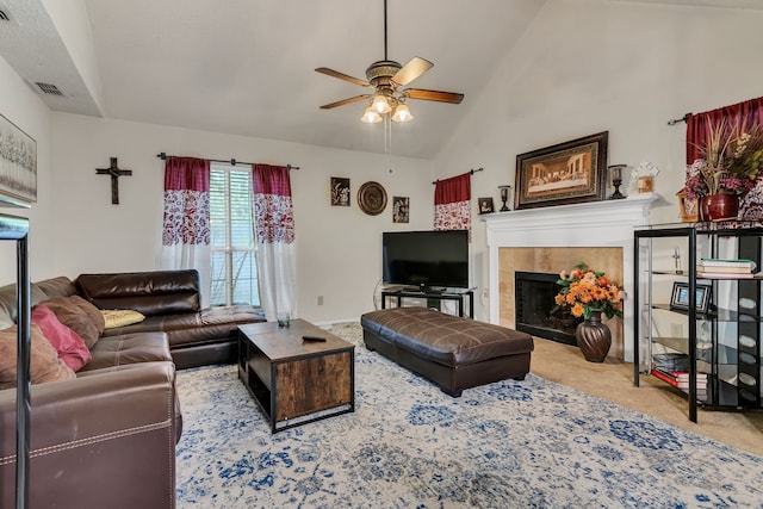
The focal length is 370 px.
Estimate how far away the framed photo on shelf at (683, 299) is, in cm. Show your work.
Opposite edges: (670, 297), (711, 297)
True size ≈ 28.7 cm
Size in pixels = 711 - 670 = 41 px
Distance from the camera = focal length × true size / size in pixels = 370 × 28.7 / 41 = 259.0 cm
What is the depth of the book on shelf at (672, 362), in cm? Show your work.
Opposite edges: (652, 362), (689, 362)
True size ≈ 27.2 cm
Size in pixels = 689 - 652 = 37 px
Distance from the camera = focal length × true size / size in pixels = 370 × 27.2 / 37 = 272.0 cm
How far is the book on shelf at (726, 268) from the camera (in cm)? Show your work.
Opposite edges: (697, 266), (756, 267)
True size ≈ 36.3 cm
Size in pixels = √((756 - 697)² + (267 - 266)²) = 59 px
Distance from the camera = focal length × true size / size in pixels = 370 × 36.3 / 59 = 227.6 cm
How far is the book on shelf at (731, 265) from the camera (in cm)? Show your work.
Opposite edges: (699, 265), (756, 266)
True size ≈ 35.6 cm
Size in pixels = √((756 - 699)² + (266 - 265)²) = 57 px
Distance from the camera = focal length × true size / size in pixels = 370 × 35.6 / 57 = 231.1 cm
